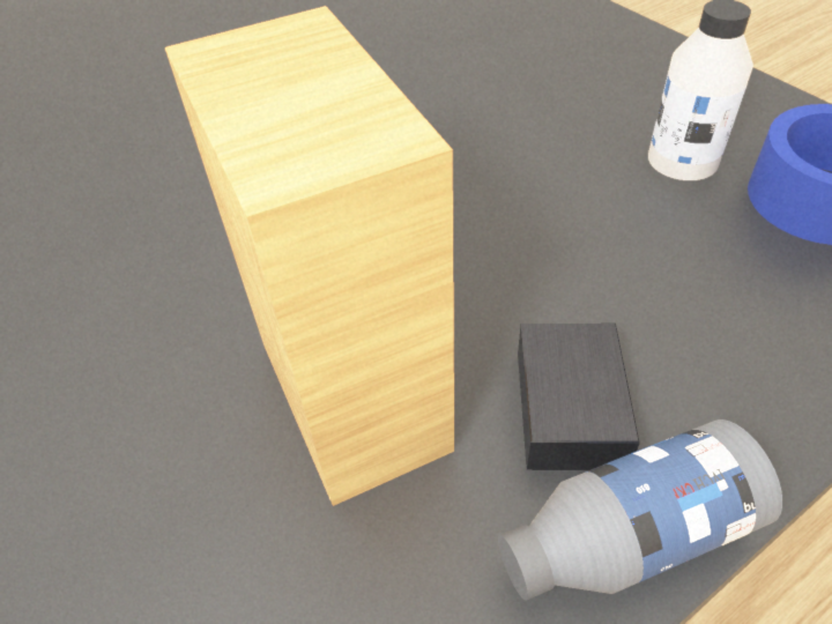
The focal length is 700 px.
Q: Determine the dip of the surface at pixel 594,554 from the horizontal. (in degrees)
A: Roughly 47°.
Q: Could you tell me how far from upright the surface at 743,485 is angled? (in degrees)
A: Roughly 59°.
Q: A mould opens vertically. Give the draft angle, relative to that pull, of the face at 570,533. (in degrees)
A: Roughly 60°.
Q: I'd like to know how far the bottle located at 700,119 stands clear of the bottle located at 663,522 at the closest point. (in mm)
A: Roughly 242 mm.
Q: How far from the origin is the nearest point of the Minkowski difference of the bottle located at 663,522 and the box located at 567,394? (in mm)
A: Roughly 4 mm.
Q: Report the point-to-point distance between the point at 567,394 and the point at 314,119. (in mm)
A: Roughly 205 mm.
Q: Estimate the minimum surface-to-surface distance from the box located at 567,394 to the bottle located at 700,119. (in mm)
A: Roughly 187 mm.
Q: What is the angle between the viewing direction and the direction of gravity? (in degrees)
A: Roughly 41°.
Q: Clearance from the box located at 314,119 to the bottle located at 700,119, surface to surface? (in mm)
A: Roughly 257 mm.
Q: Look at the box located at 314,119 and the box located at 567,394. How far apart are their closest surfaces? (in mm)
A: Roughly 39 mm.
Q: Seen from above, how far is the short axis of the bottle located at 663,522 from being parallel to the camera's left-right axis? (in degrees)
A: Roughly 71°.
